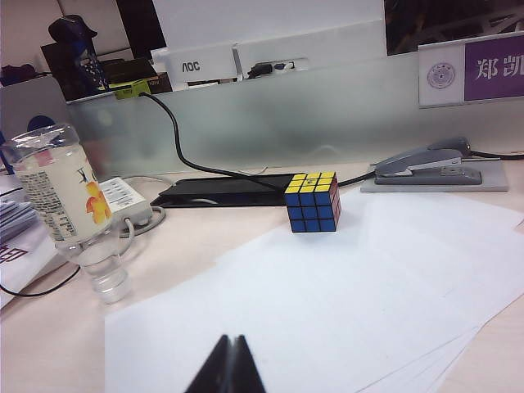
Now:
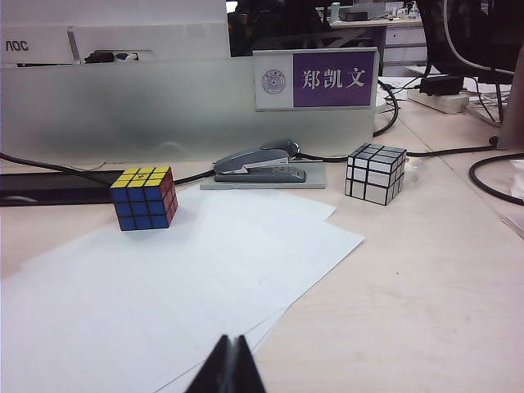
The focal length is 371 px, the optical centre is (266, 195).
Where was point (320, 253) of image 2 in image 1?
[513, 267]
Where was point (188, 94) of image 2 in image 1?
[346, 97]
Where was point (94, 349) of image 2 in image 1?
[288, 344]
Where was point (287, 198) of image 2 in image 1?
[462, 202]
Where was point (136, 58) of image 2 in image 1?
[292, 67]
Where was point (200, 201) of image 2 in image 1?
[363, 205]
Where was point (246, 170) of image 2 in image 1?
[410, 172]
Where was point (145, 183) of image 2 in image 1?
[315, 189]
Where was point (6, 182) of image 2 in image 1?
[191, 186]
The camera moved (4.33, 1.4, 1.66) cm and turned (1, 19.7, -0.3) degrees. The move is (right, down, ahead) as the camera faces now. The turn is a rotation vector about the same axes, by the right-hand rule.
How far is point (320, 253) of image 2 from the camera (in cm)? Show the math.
Match in image 1: (513, 267)
Lens distortion: small
Corrected for the turn = (513, 267) rotated by (-1, -19.7, 0.3) degrees = (358, 264)
Disparity in x = 358 − 320 = 38 px
Pixels from centre = 358 − 266 = 92 px
Depth = (focal length × move right − pixels from centre × move ahead) / disparity = (371 × 4.33 − 92 × 1.66) / 38 = (1606.43 − 152.72) / 38 = 1453.71 / 38 = 38.3 cm
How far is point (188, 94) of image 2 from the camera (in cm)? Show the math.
Match in image 1: (346, 97)
Lens distortion: small
Corrected for the turn = (346, 97) rotated by (-1, -19.7, 0.3) degrees = (217, 105)
Disparity in x = 217 − 188 = 29 px
Pixels from centre = 217 − 266 = -49 px
Depth = (focal length × move right − pixels from centre × move ahead) / disparity = (371 × 4.33 − (-49) × 1.66) / 29 = (1606.43 − (-81.34)) / 29 = 1687.77 / 29 = 58.2 cm
